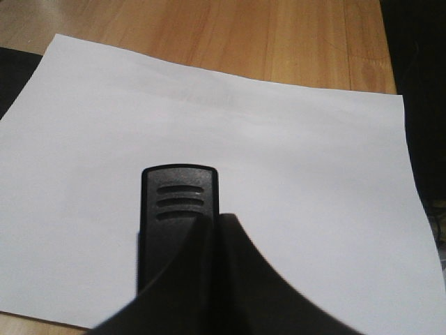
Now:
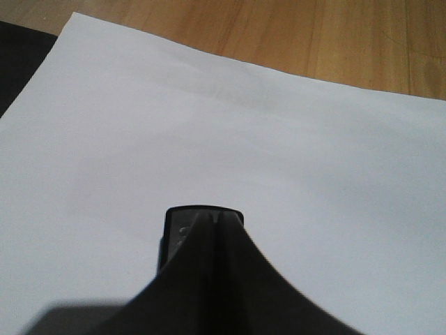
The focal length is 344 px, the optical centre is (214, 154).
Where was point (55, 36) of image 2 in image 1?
[40, 56]
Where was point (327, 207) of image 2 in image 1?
[286, 184]
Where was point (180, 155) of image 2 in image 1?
[157, 151]
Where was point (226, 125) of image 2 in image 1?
[197, 123]
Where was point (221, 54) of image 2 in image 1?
[189, 64]
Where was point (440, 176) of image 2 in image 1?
[378, 153]
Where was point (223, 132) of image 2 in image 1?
[194, 129]
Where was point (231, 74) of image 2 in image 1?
[199, 81]
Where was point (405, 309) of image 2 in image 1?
[353, 260]
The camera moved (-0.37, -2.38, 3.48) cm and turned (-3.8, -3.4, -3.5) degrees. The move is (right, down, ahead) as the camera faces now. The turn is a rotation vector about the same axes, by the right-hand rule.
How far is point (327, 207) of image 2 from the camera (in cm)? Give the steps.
Match in image 1: (286, 184)
Lens distortion: small
With the camera's turn undone = (286, 184) rotated by (3.8, 3.4, 3.5) degrees = (306, 166)
Parallax in y = 166 - 207 = -41 px
Pixels from centre = 166 - 154 = 12 px
Depth = (focal length × move down - pixels from centre × move ahead) / parallax = (344 × (-2.38) - 12 × 3.48) / (-41) = (-818.72 - 41.76) / (-41) = -860.48 / (-41) = 21.0 cm
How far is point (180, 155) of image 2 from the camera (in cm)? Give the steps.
Match in image 1: (157, 151)
Lens distortion: small
With the camera's turn undone = (157, 151) rotated by (3.8, 3.4, 3.5) degrees = (179, 125)
Parallax in y = 125 - 155 = -30 px
Pixels from centre = 125 - 154 = -29 px
Depth = (focal length × move down - pixels from centre × move ahead) / parallax = (344 × (-2.38) - (-29) × 3.48) / (-30) = (-818.72 - (-100.92)) / (-30) = -717.8 / (-30) = 23.9 cm
